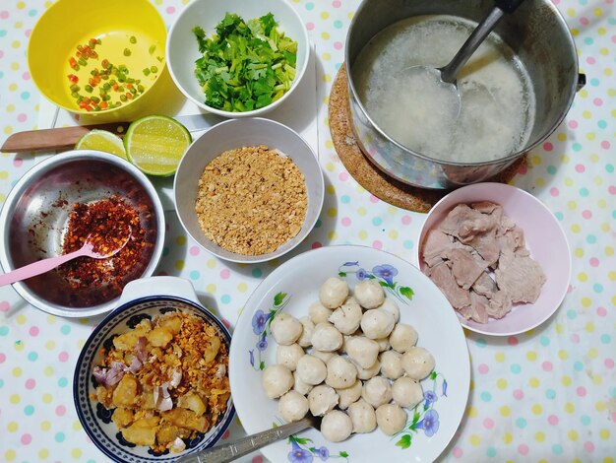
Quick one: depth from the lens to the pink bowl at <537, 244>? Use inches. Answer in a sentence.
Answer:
The pink bowl at <537, 244> appears at a camera distance of 24.0 in.
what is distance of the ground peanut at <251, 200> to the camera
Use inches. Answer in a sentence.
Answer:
In this image, the depth of the ground peanut at <251, 200> is roughly 24.0 in.
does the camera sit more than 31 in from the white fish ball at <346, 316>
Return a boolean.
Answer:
false
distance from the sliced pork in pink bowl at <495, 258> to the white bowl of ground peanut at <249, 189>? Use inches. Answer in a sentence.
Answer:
Between the sliced pork in pink bowl at <495, 258> and the white bowl of ground peanut at <249, 189>, the distance is 7.9 in.
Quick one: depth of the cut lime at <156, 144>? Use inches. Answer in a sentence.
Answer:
The image puts the cut lime at <156, 144> at a depth of 23.9 in.
